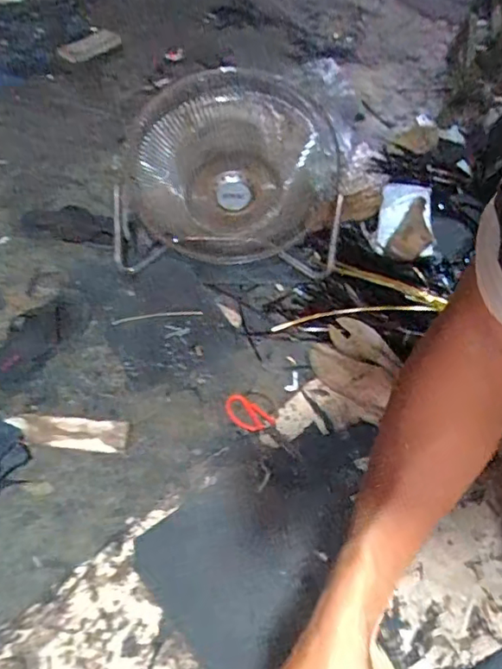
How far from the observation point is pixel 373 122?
169.7cm

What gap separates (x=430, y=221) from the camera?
131.6cm

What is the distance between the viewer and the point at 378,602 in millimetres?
386

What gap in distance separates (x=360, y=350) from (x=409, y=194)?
48.5 cm

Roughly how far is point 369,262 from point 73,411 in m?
0.703

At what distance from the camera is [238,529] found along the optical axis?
917 millimetres

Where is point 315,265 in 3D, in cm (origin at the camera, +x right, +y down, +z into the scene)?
(15.1, -16.1, 133.4)

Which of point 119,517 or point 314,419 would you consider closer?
point 119,517

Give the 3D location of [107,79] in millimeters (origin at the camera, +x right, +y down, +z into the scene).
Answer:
(-461, -818, 1845)

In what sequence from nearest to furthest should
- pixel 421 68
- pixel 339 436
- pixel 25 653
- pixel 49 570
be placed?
1. pixel 25 653
2. pixel 49 570
3. pixel 339 436
4. pixel 421 68

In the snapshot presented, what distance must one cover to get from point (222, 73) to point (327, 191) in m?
0.353

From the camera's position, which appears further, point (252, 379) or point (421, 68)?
point (421, 68)

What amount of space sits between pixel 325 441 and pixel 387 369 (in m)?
0.184

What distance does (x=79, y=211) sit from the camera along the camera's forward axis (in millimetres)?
1350

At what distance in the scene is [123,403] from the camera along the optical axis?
1.063 metres

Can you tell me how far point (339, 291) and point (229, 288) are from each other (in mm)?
243

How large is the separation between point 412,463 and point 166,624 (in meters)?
0.589

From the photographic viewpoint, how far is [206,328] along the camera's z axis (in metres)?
1.200

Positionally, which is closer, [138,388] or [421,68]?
[138,388]

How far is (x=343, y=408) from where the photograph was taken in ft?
3.589

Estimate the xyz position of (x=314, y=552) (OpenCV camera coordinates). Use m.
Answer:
(0.103, 0.355, 0.912)

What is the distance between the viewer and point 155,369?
112.2 cm

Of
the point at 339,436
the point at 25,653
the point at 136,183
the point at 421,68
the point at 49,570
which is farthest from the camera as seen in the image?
the point at 421,68
